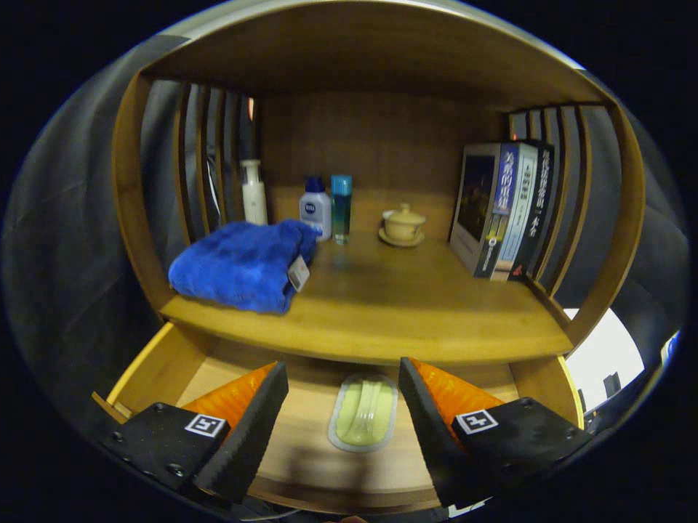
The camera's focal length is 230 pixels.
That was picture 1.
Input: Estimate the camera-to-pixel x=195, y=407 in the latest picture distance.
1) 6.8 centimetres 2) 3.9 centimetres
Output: 1
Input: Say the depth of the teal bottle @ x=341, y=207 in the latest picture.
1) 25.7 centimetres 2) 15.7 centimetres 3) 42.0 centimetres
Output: 3
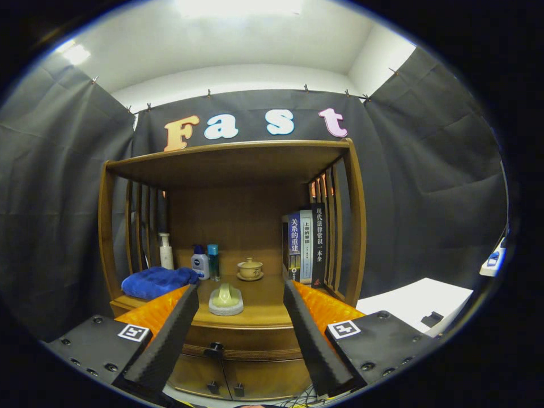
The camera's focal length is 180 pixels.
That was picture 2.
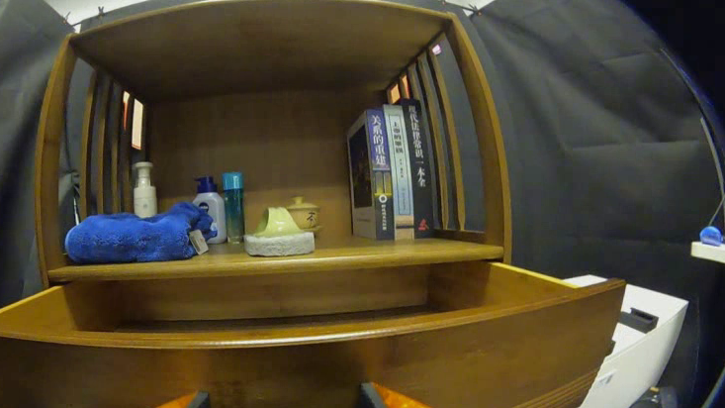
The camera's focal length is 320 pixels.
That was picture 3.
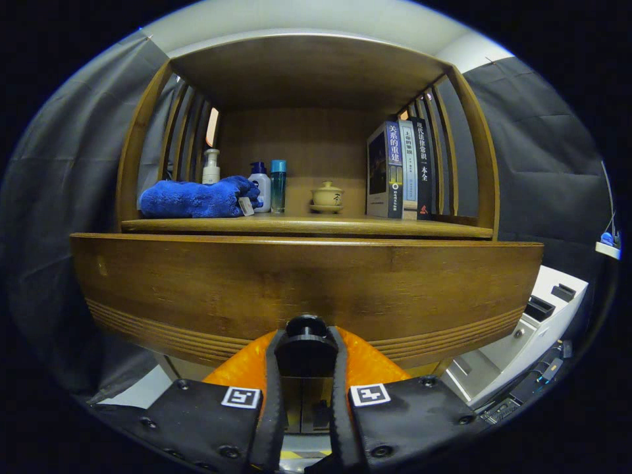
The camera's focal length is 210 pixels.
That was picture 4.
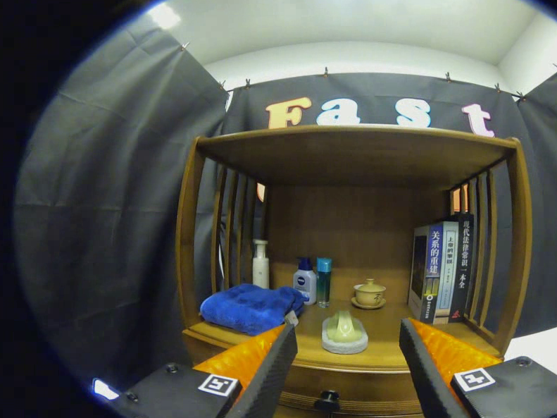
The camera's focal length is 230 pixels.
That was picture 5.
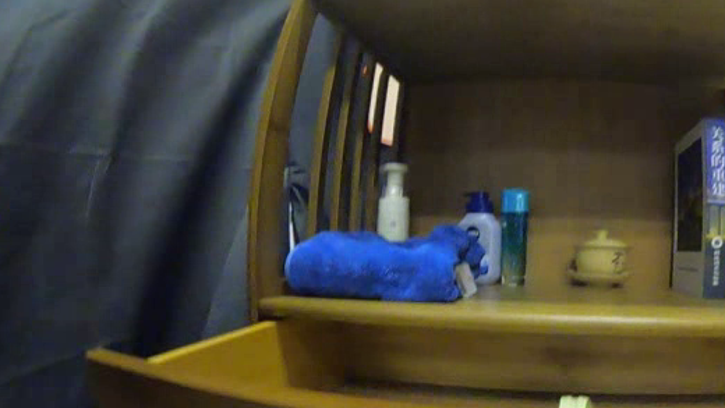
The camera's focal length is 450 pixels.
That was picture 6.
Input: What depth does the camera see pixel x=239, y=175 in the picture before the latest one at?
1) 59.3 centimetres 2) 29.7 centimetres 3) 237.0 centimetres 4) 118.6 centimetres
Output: 1
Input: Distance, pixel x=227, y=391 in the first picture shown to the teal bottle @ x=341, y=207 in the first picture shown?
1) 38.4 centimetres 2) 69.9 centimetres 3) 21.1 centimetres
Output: 1
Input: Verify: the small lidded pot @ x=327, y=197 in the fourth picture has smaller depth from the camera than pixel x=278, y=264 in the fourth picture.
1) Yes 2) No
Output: 2
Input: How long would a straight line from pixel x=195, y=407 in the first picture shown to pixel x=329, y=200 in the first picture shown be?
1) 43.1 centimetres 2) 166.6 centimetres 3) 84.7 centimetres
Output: 1
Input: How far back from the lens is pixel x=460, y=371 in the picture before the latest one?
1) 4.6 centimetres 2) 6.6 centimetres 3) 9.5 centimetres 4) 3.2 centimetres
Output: 1
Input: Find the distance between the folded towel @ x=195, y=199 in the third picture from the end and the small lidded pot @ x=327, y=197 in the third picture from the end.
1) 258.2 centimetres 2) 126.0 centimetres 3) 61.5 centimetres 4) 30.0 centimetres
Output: 4
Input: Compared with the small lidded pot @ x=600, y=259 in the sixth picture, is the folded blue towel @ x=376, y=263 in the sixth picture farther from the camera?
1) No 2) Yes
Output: 1
